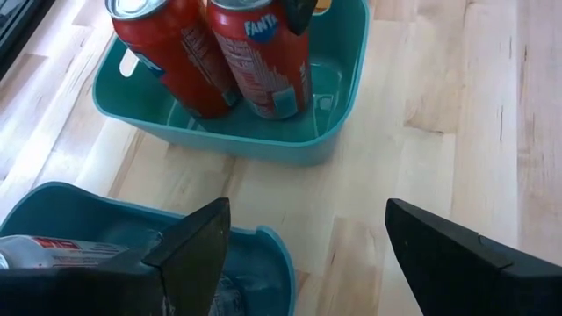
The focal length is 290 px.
In the photo, does the red can at (266, 52) appear to the left of the hand? (yes/no) Yes.
Is the red can at (266, 52) still farther away than 20cm along the line the tool tip is pointing? (yes/no) No.
